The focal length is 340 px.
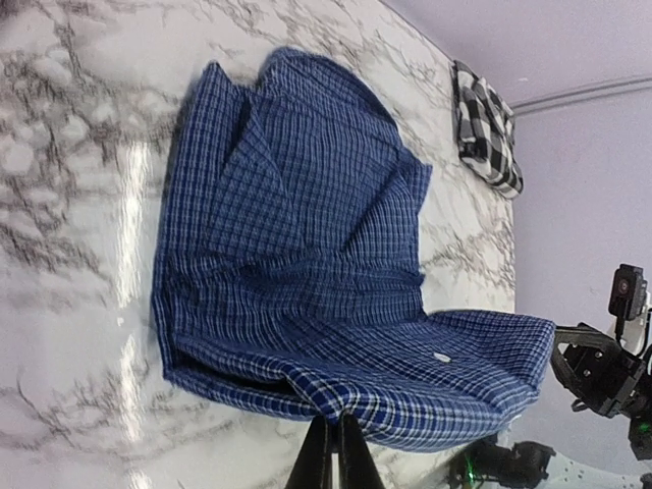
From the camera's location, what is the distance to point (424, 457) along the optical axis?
0.425 meters

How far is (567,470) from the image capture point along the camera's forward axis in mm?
404

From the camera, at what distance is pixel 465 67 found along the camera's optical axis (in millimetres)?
529

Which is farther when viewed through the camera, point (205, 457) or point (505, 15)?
point (505, 15)

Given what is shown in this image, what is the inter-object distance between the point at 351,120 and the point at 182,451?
345 mm

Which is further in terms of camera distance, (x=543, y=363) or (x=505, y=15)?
(x=505, y=15)

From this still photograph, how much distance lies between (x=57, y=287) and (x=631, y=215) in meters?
0.891

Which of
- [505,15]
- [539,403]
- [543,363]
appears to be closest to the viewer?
[543,363]

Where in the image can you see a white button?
(440, 357)

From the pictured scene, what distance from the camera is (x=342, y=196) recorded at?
32.7 cm

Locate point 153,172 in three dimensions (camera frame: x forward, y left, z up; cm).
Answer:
(21.7, 12.7, 5.6)

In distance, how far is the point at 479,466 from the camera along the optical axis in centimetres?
51.3

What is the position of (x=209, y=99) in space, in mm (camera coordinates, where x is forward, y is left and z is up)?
(222, 89, 110)

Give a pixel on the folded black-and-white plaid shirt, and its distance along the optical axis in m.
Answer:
(488,126), 0.509 m

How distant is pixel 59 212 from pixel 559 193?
856 mm

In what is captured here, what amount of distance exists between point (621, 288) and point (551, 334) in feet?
0.393

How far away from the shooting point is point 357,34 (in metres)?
0.374

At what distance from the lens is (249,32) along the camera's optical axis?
0.271m

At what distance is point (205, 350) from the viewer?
0.184m
